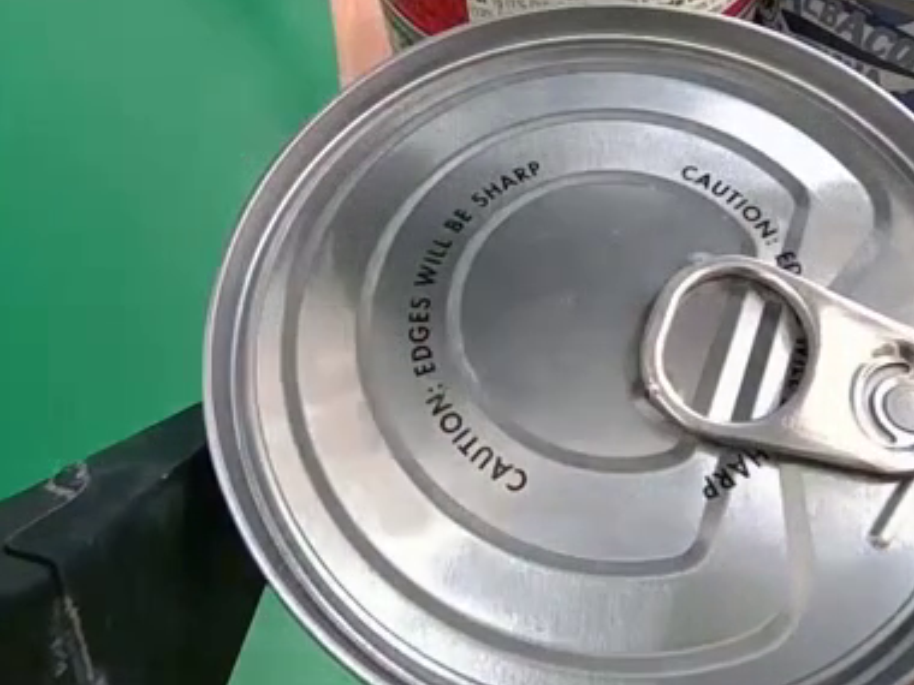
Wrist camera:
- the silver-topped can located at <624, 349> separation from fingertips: 22 mm
